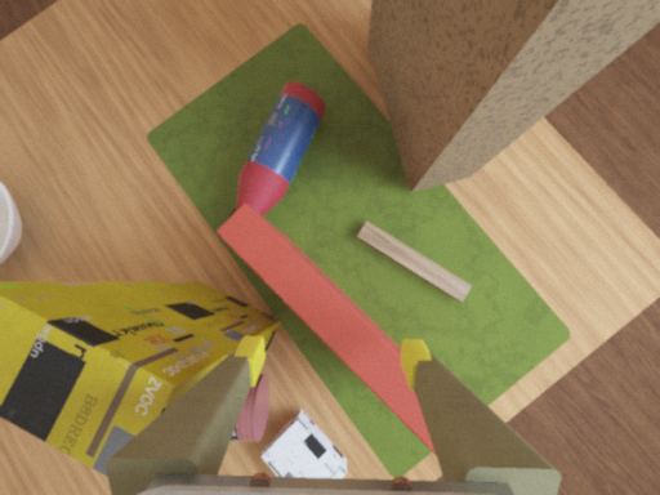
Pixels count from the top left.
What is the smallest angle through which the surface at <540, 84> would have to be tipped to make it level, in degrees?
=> 90°
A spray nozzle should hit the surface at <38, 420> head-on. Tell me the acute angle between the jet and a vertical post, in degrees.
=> 0°
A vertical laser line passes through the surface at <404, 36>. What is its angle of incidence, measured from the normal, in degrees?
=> 90°
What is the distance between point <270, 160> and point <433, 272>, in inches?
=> 7.7 inches
